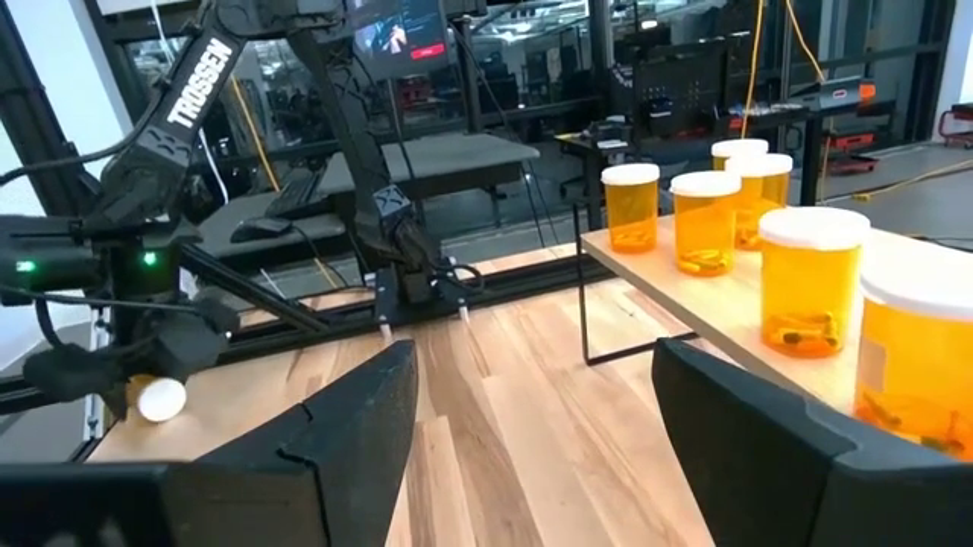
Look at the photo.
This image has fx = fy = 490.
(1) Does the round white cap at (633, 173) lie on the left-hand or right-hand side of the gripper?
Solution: right
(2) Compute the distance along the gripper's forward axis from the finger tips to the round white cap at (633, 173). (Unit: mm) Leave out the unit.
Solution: 306
